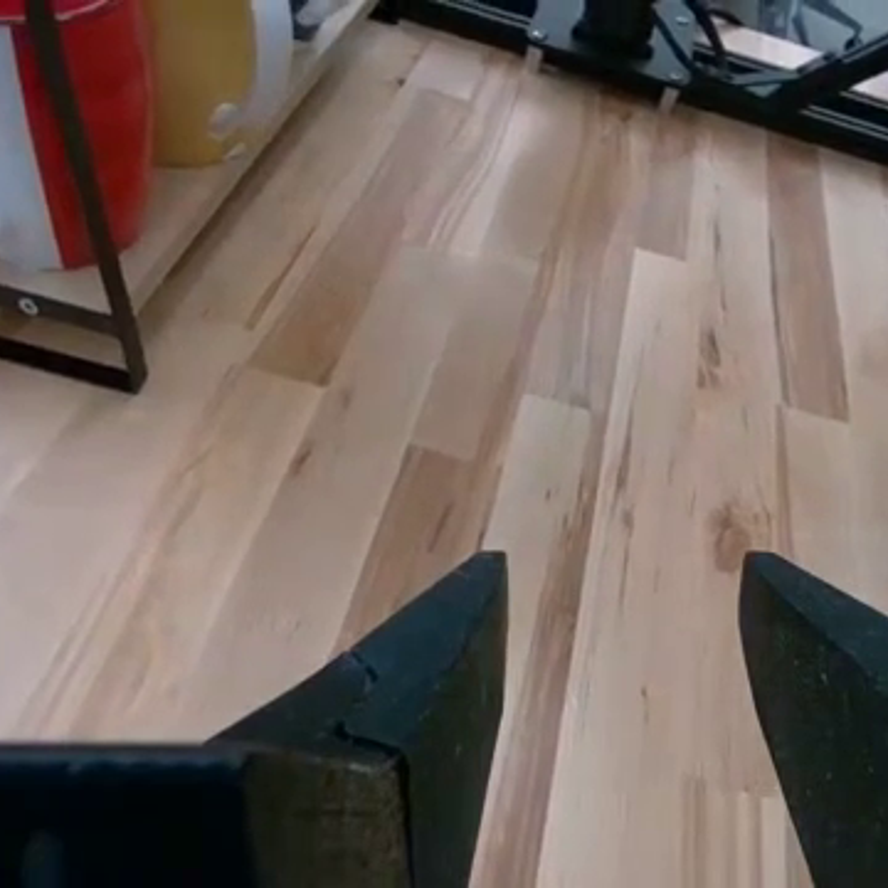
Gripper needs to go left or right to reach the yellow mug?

left

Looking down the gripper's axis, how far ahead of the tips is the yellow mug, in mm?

271

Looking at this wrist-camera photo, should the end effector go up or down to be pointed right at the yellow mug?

up

